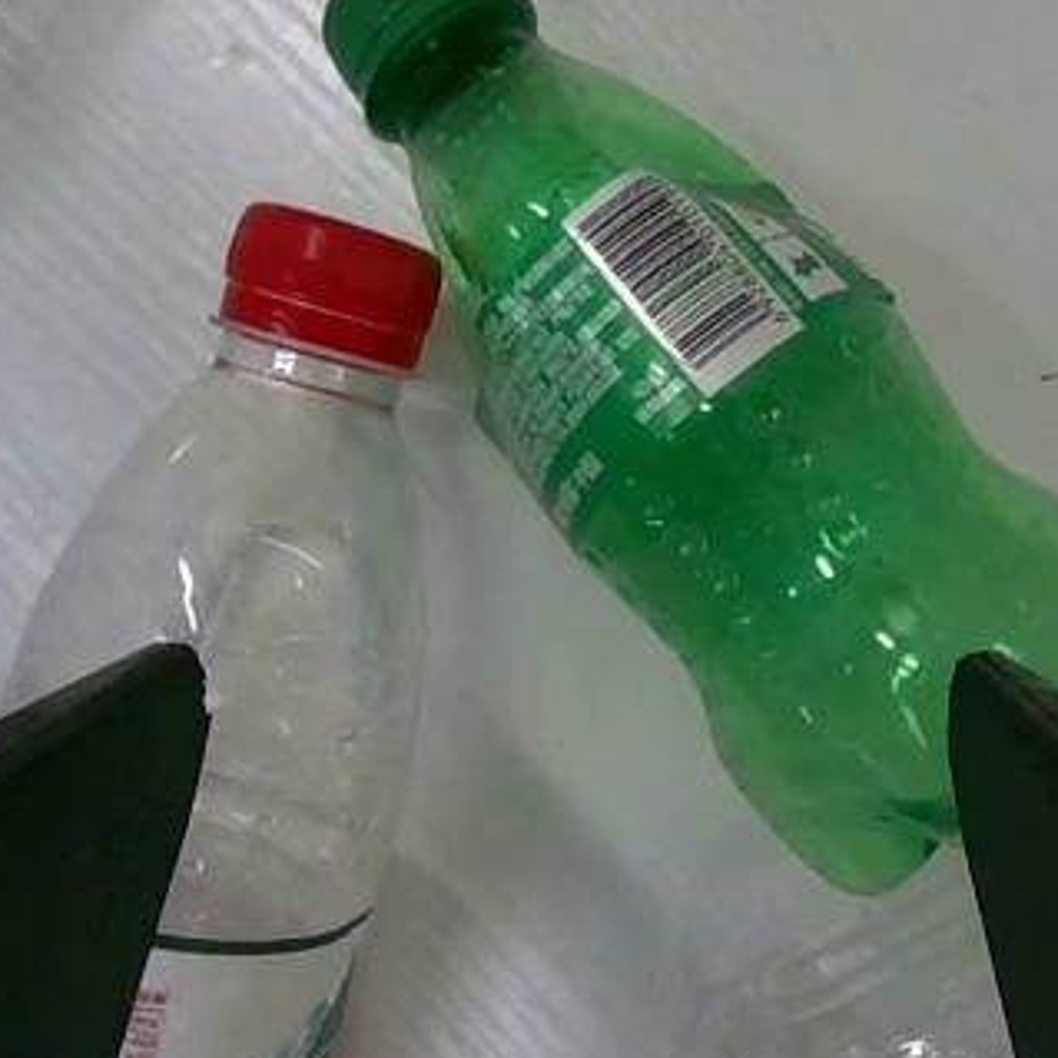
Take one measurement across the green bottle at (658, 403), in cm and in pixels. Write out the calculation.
Real size ≈ 5.5 cm
Edges: (537, 490), (853, 265)
Size in the image = sqrt((853 - 537)^2 + (490 - 265)^2) = 388 px
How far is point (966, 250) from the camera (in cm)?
22.4
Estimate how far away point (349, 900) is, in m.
0.198
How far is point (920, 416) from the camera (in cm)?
17.8
